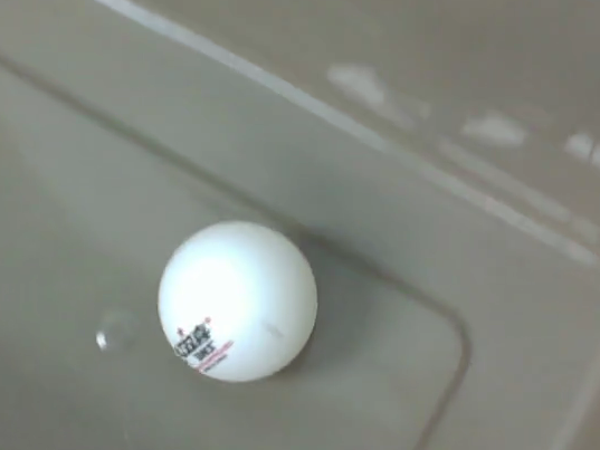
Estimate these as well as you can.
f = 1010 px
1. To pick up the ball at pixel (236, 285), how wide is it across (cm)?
My estimate is 3.9 centimetres.
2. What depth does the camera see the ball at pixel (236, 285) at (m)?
That's 0.239 metres.
